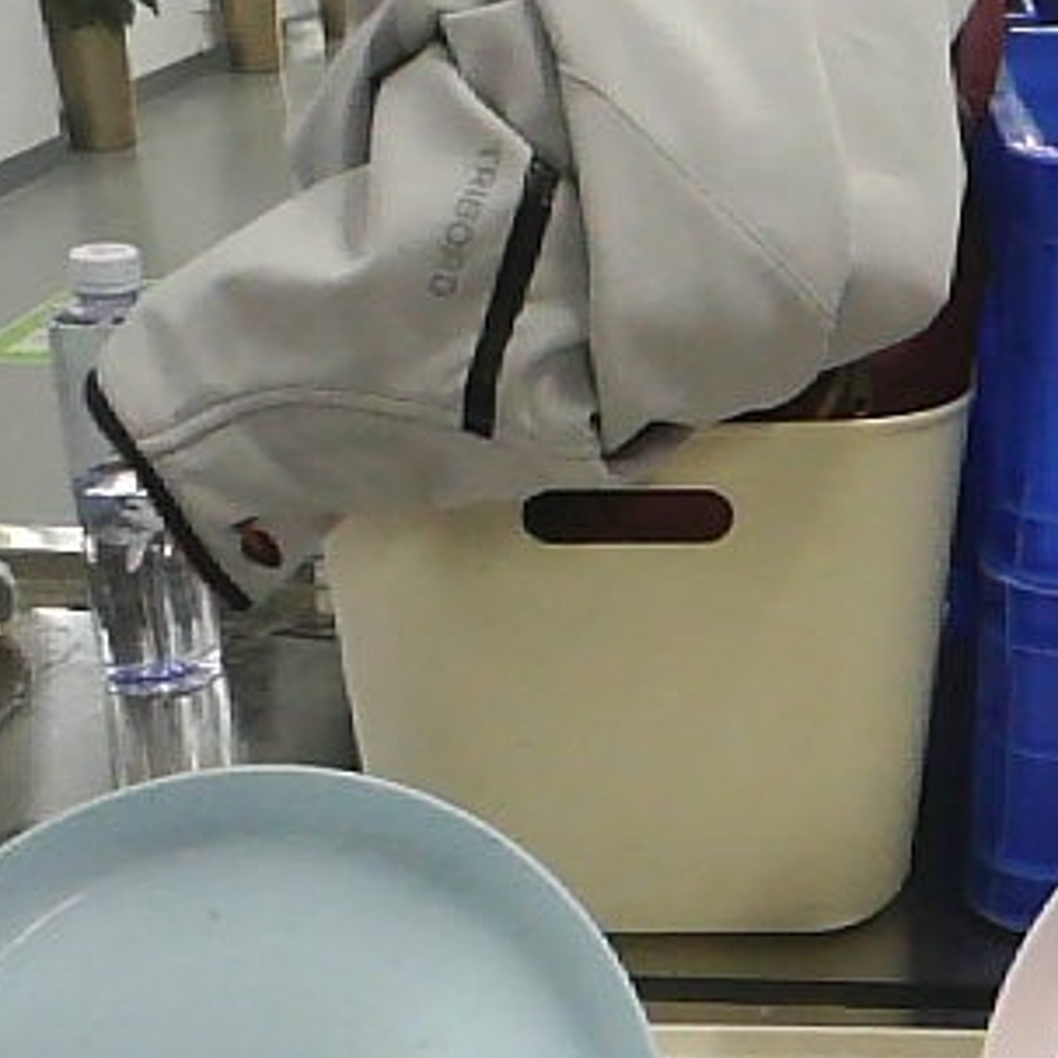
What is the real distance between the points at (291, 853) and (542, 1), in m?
0.267
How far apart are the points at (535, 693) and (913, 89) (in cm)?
26.3
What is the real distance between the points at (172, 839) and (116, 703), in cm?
55.5
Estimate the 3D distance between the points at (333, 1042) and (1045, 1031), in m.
0.160
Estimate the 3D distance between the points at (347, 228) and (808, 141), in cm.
14.7
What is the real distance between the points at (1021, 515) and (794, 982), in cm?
21.7
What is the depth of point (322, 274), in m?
0.515
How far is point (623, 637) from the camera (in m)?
0.655
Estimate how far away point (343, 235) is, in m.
0.538
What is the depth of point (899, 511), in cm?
63.2
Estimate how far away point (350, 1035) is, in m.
0.391
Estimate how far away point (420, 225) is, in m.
0.503
